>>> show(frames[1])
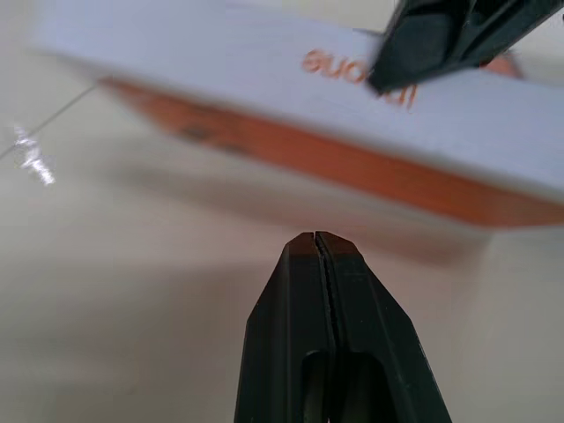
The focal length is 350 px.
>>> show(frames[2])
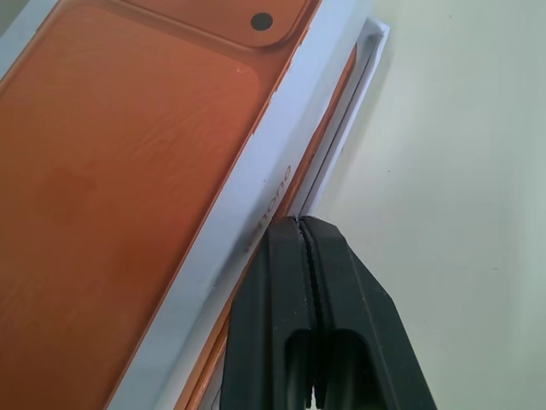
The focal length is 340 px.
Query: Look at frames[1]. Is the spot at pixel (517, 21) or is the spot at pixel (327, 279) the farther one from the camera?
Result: spot at pixel (517, 21)
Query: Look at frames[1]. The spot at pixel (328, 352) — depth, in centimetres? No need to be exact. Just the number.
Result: 6
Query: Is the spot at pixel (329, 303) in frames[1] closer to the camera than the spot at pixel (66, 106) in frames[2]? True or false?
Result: true
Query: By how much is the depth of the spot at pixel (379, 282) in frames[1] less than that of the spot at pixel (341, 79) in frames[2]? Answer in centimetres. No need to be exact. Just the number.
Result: 4
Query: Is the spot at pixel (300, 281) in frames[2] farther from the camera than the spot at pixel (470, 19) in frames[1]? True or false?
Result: false
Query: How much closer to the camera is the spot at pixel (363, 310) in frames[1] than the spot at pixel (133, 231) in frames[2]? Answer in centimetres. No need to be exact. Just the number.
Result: 2
